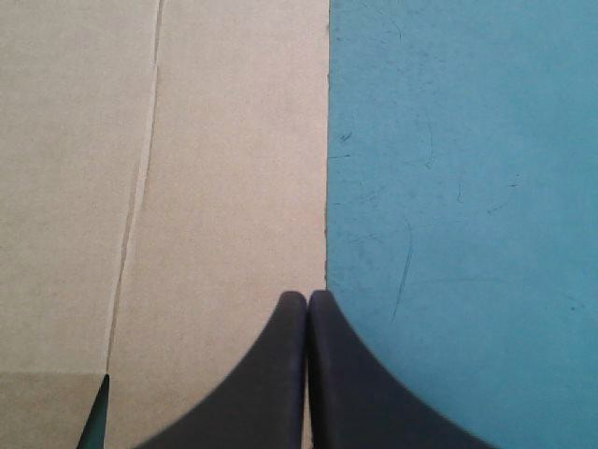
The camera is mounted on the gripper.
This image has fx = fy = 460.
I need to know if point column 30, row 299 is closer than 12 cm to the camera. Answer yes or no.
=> No
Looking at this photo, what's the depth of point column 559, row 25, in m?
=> Around 0.261 m
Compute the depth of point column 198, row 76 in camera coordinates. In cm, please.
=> Around 25.9 cm
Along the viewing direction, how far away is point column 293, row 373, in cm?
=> Around 8.1 cm
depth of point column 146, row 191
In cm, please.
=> Around 23.7 cm
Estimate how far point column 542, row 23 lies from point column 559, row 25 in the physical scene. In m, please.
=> Around 0.009 m
